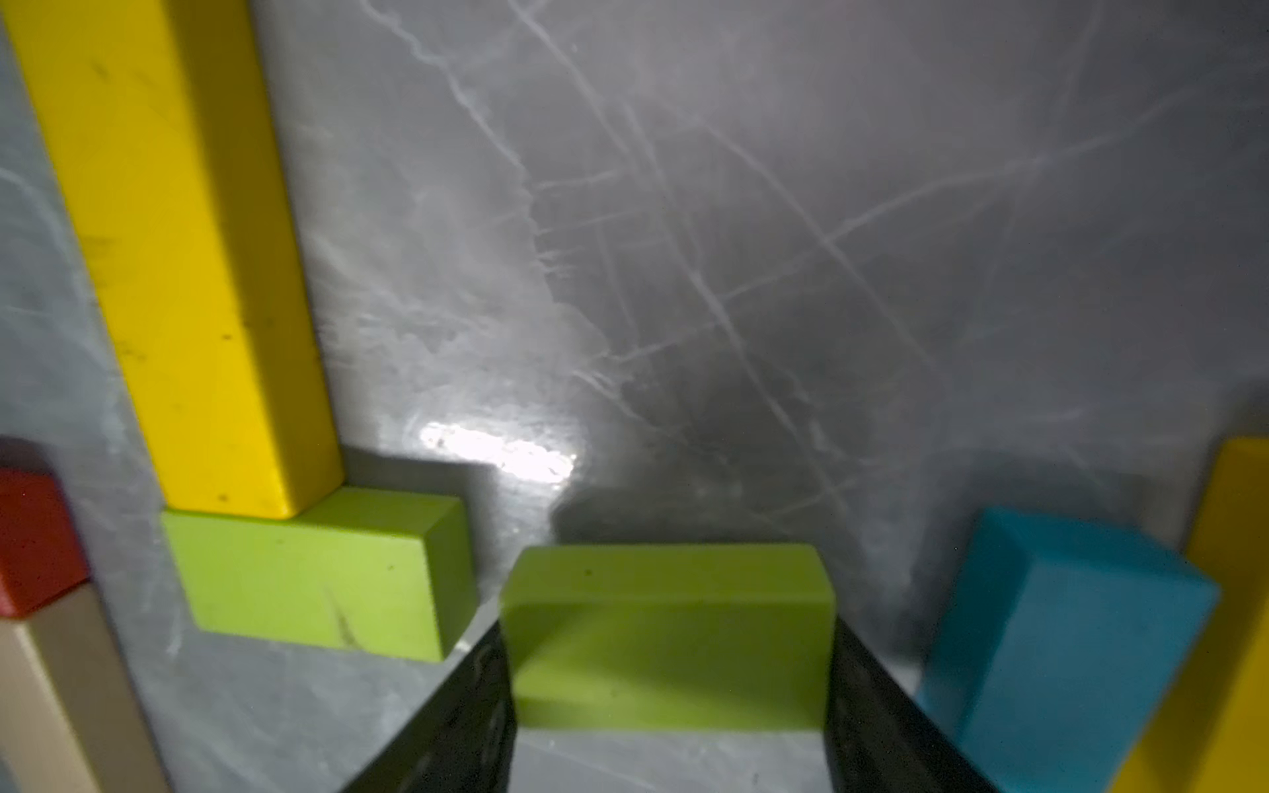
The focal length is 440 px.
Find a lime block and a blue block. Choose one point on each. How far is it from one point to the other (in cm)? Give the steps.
Lime block: at (671, 651), depth ≈ 8.1 cm
Blue block: at (1057, 618), depth ≈ 7.5 cm
Gap in the image plane ≈ 6.6 cm
Depth gap = 8.1 − 7.5 = 0.6 cm
Distance = √(gap in the image plane² + depth gap²) = √(6.6² + 0.6²) = 6.6 cm
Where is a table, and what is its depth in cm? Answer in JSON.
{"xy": [687, 205], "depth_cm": 7.7}
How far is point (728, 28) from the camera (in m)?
0.069
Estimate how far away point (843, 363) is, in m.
0.081
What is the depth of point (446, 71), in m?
0.076
